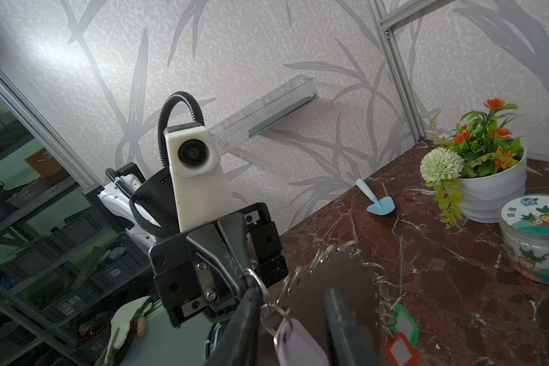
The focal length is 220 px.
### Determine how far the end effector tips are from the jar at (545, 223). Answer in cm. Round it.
39 cm

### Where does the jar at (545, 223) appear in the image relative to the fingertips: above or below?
above

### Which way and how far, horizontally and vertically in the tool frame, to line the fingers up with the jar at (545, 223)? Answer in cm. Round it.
34 cm right and 10 cm down

